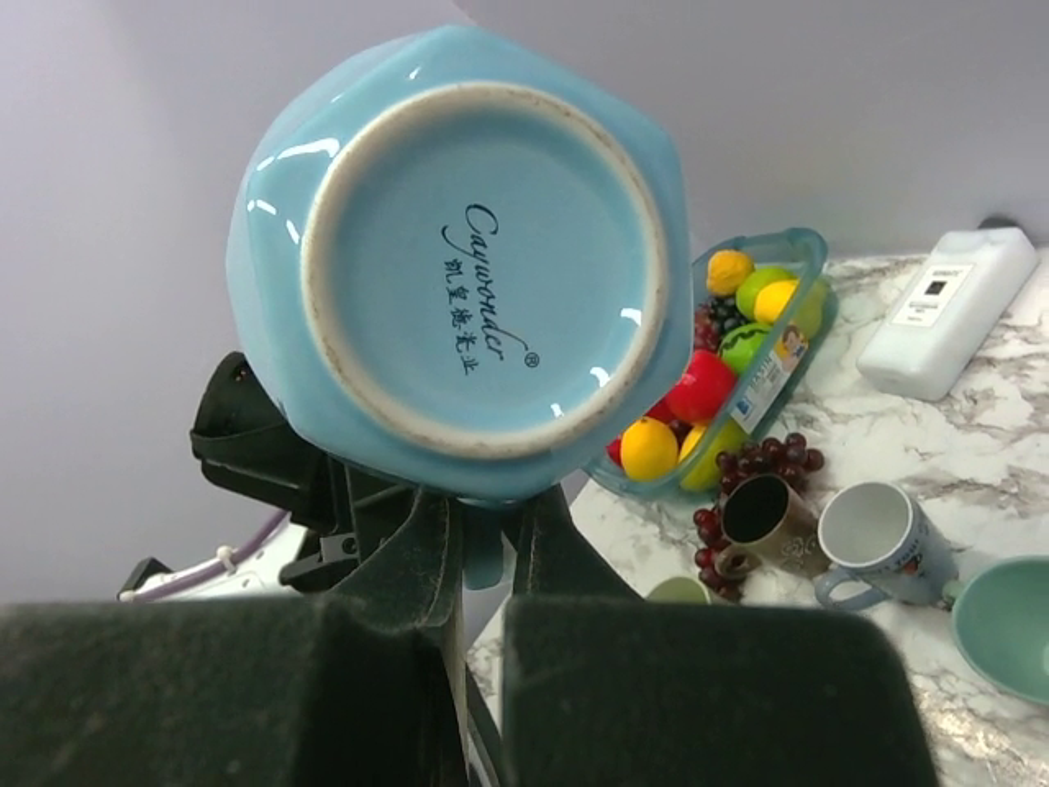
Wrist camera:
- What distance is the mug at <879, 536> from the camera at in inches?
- Approx. 18.9 inches
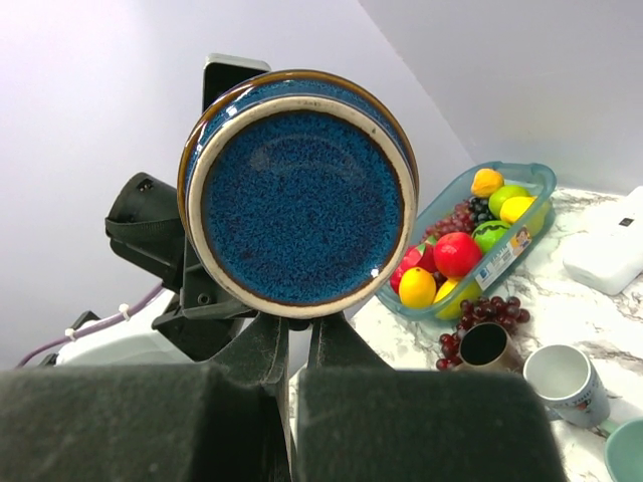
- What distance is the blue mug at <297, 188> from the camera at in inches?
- Approx. 3.9 inches
